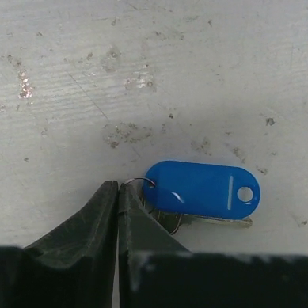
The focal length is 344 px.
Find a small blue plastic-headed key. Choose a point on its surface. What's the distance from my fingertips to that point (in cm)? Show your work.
Where the fingertips would meet: pixel (119, 189), depth ≈ 14.9 cm
Small blue plastic-headed key: pixel (201, 191), depth ≈ 14.5 cm
Ahead = object depth - fingertip depth = 14.5 - 14.9 = -0.4 cm
Right of the fingertips ≈ 3.5 cm
Down from the fingertips ≈ 0.0 cm
Distance = √(ahead² + right² + down²) = √((-0.4)² + 3.5² + 0.0²) = 3.5 cm
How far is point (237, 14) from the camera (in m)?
0.150
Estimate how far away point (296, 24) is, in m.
0.152
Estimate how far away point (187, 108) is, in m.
0.151
